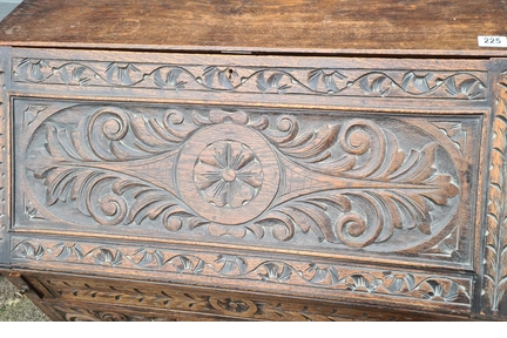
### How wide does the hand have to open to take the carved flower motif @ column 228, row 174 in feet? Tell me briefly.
0.3 feet or so.

